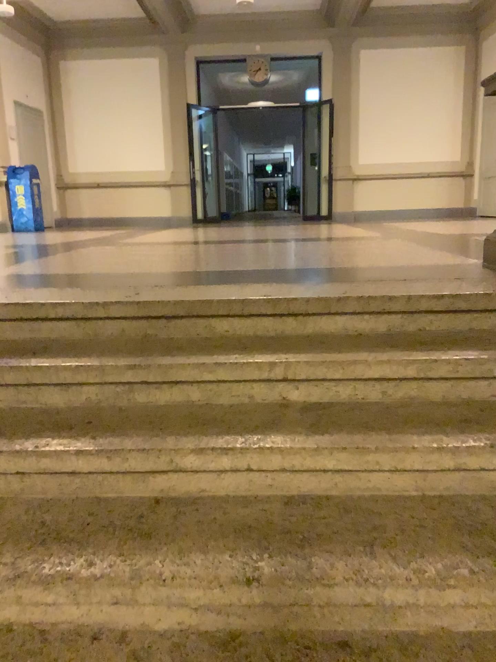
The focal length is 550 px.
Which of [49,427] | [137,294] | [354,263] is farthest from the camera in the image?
[354,263]

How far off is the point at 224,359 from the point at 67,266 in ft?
4.98

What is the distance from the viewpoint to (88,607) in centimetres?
126

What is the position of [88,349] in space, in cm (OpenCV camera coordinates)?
(-59, 9, 205)

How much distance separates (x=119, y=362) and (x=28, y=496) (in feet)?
1.64

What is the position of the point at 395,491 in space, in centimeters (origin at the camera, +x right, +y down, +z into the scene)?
(41, 46, 152)

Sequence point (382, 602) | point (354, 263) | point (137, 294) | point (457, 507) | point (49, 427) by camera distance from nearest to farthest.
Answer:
point (382, 602) → point (457, 507) → point (49, 427) → point (137, 294) → point (354, 263)

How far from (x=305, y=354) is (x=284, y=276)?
719 mm

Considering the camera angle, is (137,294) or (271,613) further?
(137,294)

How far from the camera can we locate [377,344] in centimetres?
198

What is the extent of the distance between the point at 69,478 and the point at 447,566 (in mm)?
1015

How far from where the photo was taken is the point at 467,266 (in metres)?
2.71

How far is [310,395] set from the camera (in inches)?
71.2

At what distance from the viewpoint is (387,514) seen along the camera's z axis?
1429 mm

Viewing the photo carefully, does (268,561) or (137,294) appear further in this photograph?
(137,294)

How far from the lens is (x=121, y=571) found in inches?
49.1

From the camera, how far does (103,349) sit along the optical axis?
206cm

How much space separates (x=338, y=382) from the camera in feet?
5.97

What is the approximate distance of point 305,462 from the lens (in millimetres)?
1519

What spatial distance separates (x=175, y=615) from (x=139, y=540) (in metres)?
0.19

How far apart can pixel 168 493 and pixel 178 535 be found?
0.20m

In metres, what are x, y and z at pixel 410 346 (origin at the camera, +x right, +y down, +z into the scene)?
(0.58, 0.08, 1.94)
